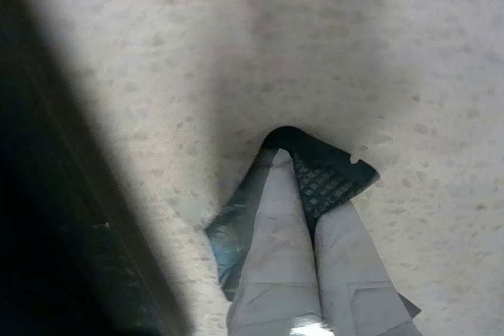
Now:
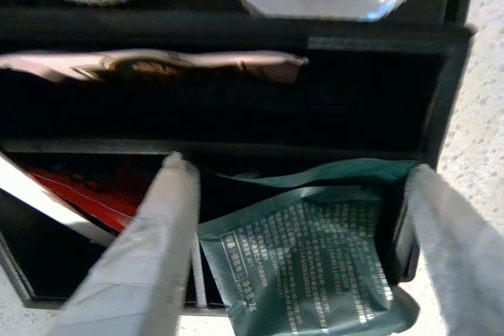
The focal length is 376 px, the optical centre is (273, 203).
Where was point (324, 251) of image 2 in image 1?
moved
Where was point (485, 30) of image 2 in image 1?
[106, 25]
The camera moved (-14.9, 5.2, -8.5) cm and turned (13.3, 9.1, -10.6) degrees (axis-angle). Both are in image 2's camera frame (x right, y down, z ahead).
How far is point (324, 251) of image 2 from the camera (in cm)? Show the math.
Match in image 1: it moved, so can't triangulate
Depth ~ 13.7 cm
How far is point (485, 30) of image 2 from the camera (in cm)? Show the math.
Match in image 1: (106, 25)
Lens distortion: small
With the camera's turn undone = (106, 25) rotated by (-13.3, -9.1, 10.6) degrees = (76, 81)
Disparity in x = 76 - 485 = -409 px
Pixels from centre = 76 - 273 = -197 px
Depth = (focal length * move right - pixels from centre * move ahead) / disparity = (376 * (-14.9) - (-197) * (-8.5)) / (-409) = (-5602.4 - 1674.5) / (-409) = -7276.9 / (-409) = 17.8 cm
